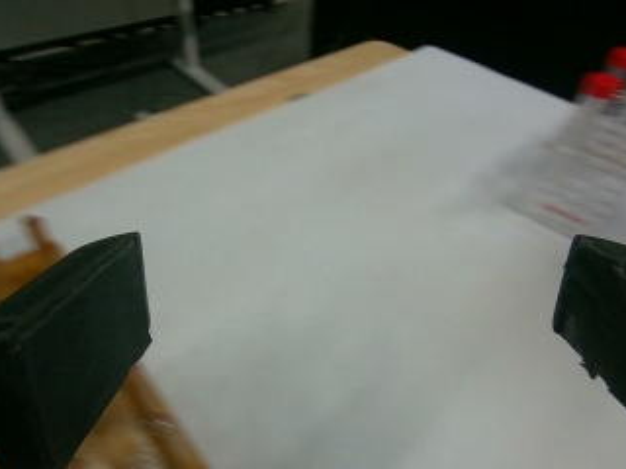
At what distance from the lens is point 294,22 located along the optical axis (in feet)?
7.701

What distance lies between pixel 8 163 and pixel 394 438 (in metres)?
1.531

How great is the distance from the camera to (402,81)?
0.561 meters

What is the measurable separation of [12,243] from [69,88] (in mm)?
1659

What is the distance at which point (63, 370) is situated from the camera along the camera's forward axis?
2.46 inches

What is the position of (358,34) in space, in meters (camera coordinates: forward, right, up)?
(1.514, 0.164, 0.716)

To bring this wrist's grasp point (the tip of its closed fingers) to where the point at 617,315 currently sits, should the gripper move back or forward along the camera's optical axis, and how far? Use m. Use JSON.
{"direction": "back", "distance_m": 0.042}

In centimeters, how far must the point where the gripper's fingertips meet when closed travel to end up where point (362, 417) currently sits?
16.9

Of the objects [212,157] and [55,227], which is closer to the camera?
[55,227]

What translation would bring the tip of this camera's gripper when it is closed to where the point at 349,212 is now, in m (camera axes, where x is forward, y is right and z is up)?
(0.260, 0.023, 0.027)

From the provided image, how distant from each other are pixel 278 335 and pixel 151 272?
0.351 feet

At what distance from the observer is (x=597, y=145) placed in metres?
0.352

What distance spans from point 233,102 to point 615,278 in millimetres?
511

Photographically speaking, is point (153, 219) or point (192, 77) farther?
point (192, 77)

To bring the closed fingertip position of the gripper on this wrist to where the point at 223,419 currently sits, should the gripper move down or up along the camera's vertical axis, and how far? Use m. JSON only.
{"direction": "down", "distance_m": 0.098}

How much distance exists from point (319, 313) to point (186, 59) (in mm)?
1750

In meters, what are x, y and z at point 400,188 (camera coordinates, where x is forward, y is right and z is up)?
(0.402, 0.082, 0.043)

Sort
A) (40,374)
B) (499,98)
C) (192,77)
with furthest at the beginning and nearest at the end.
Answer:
(192,77), (499,98), (40,374)

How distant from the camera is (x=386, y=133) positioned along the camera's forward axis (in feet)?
1.537

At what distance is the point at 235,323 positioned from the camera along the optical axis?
28.6 centimetres

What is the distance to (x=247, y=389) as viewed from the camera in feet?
0.836

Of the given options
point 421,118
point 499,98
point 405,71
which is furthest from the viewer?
point 405,71

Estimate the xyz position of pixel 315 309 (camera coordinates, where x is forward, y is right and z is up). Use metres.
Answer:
(0.300, 0.002, -0.053)

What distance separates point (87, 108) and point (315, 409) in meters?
1.689

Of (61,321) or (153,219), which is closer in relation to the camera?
(61,321)

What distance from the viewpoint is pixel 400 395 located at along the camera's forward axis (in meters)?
0.259

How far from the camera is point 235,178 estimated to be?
0.394m
